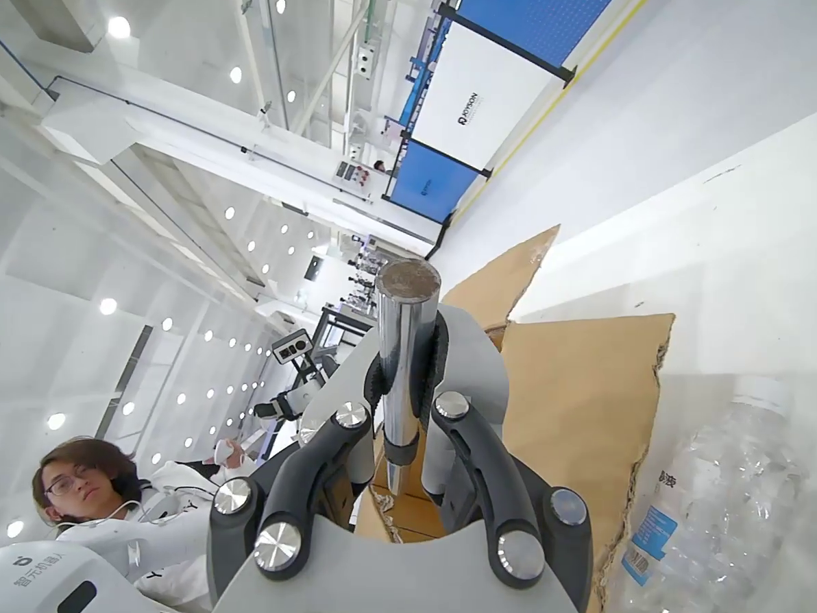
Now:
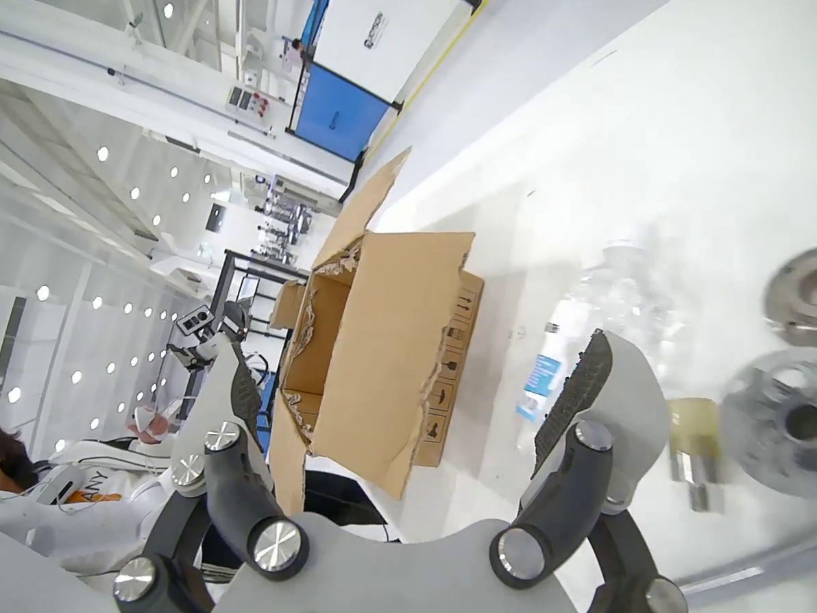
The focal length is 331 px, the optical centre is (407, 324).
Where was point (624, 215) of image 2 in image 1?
[750, 355]
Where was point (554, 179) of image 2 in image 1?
[665, 296]
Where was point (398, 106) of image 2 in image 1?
[487, 173]
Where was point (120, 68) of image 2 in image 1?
[251, 146]
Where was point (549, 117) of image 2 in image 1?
[657, 227]
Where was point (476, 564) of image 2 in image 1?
on the gripper
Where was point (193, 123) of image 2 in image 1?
[305, 192]
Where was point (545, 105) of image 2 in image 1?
[652, 214]
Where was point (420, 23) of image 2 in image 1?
[509, 100]
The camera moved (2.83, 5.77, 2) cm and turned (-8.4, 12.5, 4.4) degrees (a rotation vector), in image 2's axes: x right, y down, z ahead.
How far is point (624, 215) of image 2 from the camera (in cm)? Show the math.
Match in image 1: (750, 355)
Lens distortion: too large to triangulate
Depth ≈ 25.8 cm
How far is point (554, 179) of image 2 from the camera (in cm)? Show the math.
Match in image 1: (665, 296)
Lens distortion: too large to triangulate
Depth ≈ 34.0 cm
